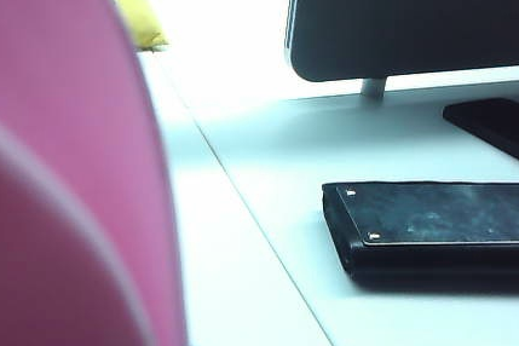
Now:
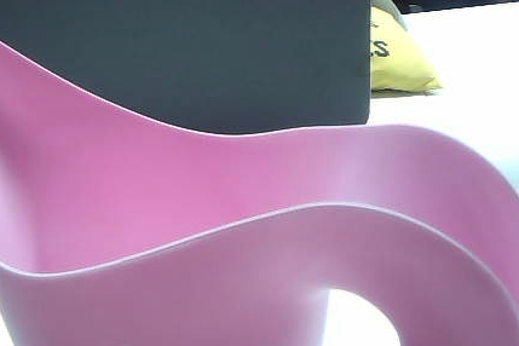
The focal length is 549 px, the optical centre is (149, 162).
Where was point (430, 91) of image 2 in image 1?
[157, 47]
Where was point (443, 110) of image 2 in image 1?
[169, 66]
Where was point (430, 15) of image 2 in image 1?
out of view
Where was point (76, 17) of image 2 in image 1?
out of view
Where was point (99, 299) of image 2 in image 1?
out of view
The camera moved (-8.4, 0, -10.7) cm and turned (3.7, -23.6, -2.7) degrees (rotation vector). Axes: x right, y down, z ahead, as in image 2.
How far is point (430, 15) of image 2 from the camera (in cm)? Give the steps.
Match in image 1: out of view, so can't triangulate
Estimated depth ~ 113.8 cm
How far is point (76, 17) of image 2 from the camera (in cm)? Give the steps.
Match in image 1: out of view, so can't triangulate
Estimated depth ~ 62.1 cm
